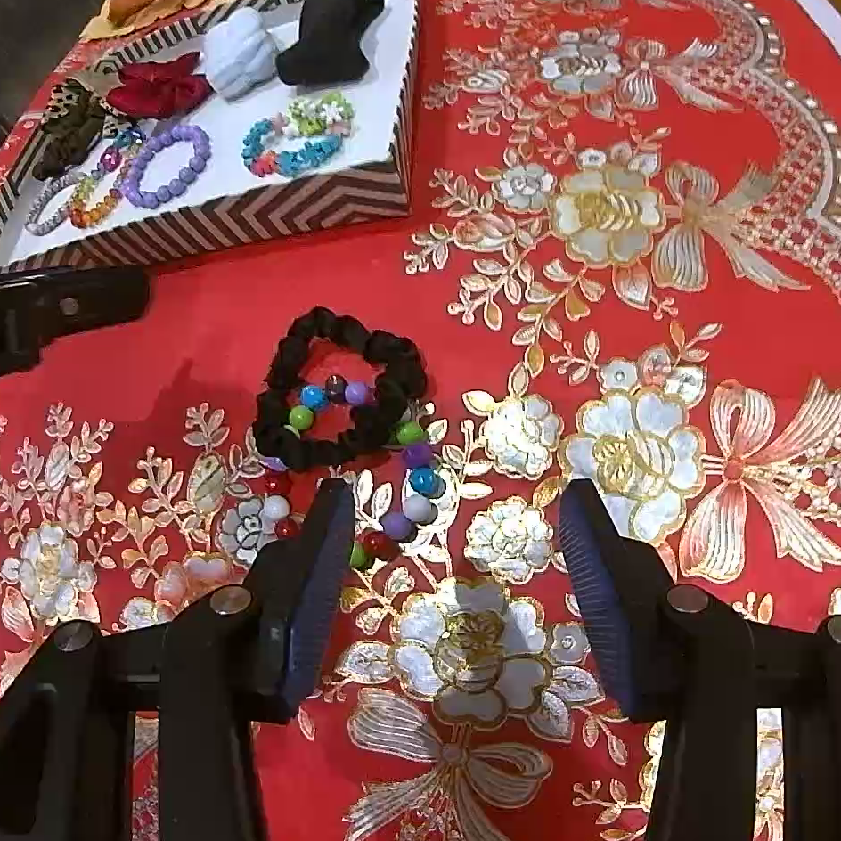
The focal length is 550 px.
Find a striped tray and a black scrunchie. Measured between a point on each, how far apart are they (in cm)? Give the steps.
Striped tray: at (365, 191), depth ≈ 22.3 cm
Black scrunchie: at (400, 384), depth ≈ 19.5 cm
Difference in the image plane ≈ 8.1 cm
Depth difference = 22.3 - 19.5 = 2.8 cm
Total distance = sqrt(difference in the image plane^2 + depth difference^2) = sqrt(8.1^2 + 2.8^2) = 8.6 cm
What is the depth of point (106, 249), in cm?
24.8
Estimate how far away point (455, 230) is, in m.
0.234
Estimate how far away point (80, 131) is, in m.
0.333
